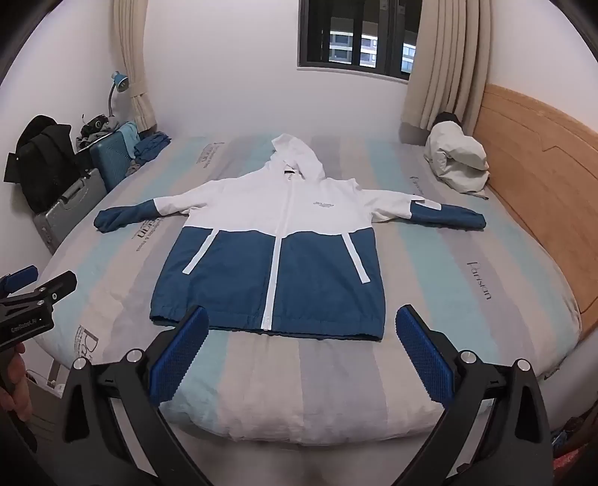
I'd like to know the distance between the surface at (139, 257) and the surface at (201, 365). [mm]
373 mm
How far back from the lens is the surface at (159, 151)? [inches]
41.2 in
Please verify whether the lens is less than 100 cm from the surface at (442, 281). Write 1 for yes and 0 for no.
1
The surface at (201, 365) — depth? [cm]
32.4 cm
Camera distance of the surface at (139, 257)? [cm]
51.7 cm
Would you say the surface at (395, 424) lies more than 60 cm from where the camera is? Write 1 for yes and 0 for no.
0
